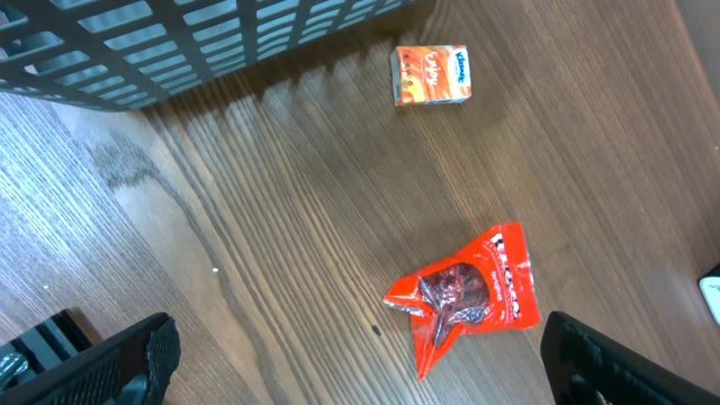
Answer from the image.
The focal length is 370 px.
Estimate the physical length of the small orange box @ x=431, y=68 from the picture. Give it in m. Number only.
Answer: 0.077
